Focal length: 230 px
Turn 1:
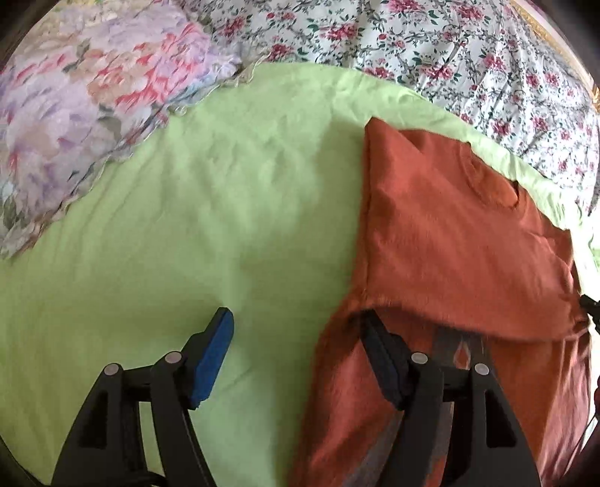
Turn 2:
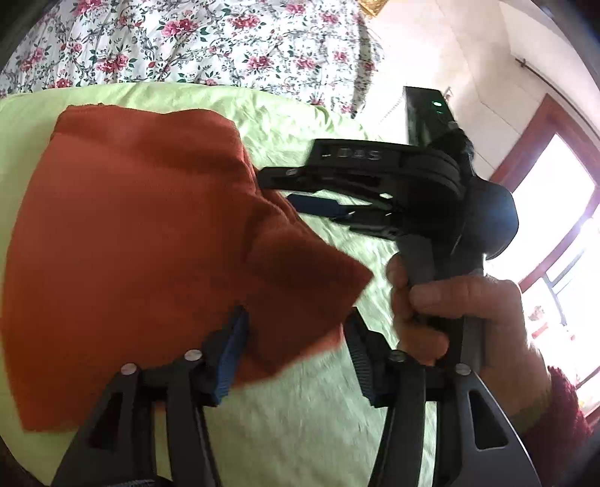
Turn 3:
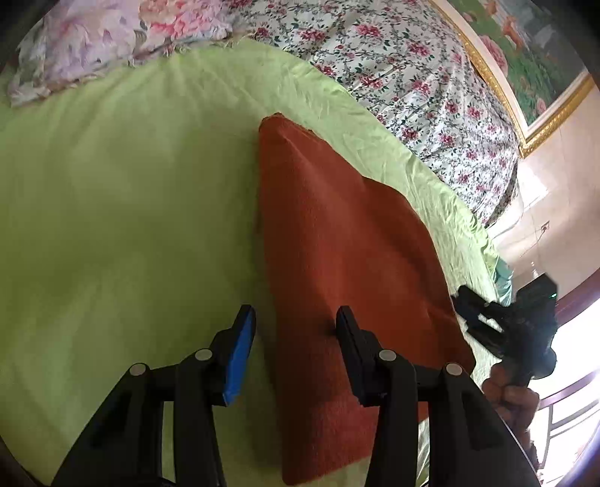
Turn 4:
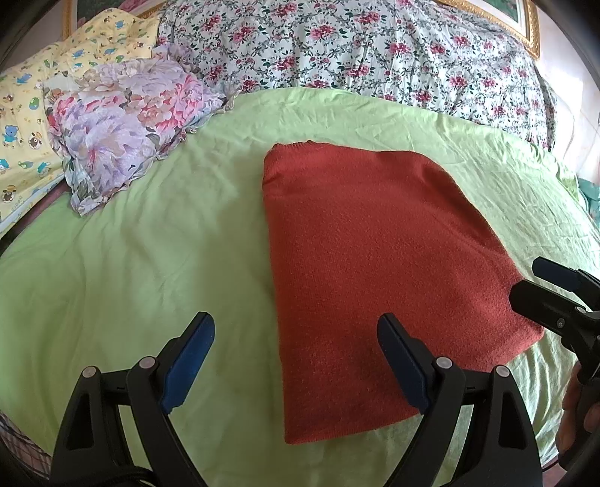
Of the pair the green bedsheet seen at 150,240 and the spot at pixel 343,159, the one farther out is the spot at pixel 343,159.
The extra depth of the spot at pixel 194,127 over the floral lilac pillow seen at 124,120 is 12 cm.
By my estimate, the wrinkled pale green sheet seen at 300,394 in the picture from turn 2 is 14 cm from the camera.
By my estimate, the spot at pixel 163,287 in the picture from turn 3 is 12 cm from the camera.
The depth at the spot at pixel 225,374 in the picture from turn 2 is 8 cm.
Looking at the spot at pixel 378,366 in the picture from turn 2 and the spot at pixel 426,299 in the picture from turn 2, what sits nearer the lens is the spot at pixel 378,366 in the picture from turn 2.
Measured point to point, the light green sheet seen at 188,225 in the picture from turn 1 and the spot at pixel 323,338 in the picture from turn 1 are 11 cm apart.
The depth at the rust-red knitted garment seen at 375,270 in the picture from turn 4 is 16 cm.
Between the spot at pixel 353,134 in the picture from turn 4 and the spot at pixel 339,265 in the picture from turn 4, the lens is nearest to the spot at pixel 339,265 in the picture from turn 4.
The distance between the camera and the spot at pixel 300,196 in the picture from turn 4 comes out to 22 cm.
